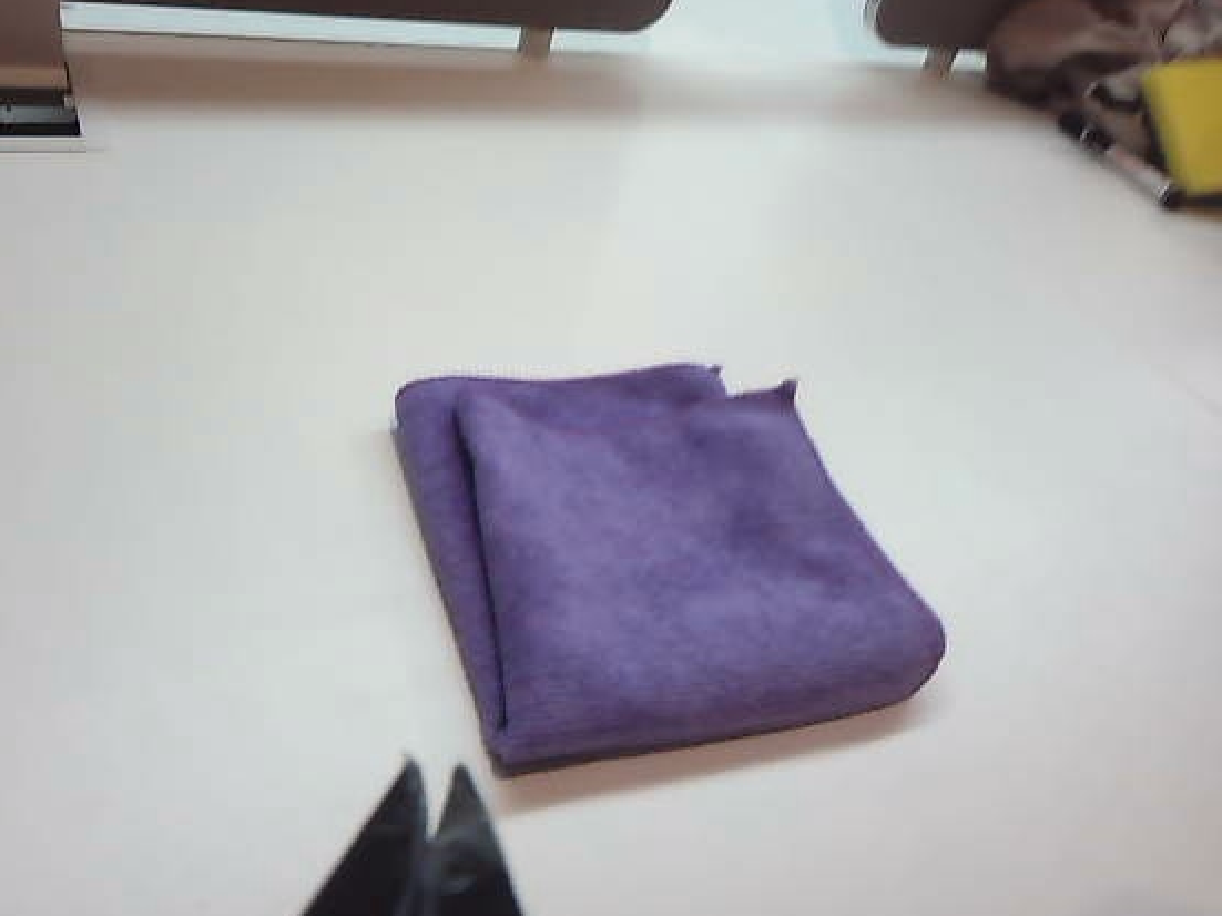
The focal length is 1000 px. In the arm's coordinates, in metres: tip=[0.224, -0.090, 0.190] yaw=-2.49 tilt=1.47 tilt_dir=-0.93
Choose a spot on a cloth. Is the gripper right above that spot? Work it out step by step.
Cloth: pixel (668, 555)
Going straight down, the gripper lands: below the image
Error right in the image ≈ 0.076 m
Error up in the image ≈ 0.199 m
Image right, in the arm's axes = (cos(yaw), sin(yaw)) = (cos(-2.49), sin(-2.49)) = (-0.795, -0.606)
Image up, in the arm's axes = (-sin(yaw), cos(yaw)) = (0.606, -0.795)
Move = error right × image right + error up × image up = 0.076 × (-0.795, -0.606) + 0.199 × (0.606, -0.795) = (0.060, -0.204) m
Target = tip + move = (0.224, -0.090) + (0.060, -0.204) = (0.284, -0.294) m
Length of the move = √(0.060² + (-0.204)²) = 0.213 m
Lined up (within 0.02 m)? 0.213 ≥ 0.02, so no
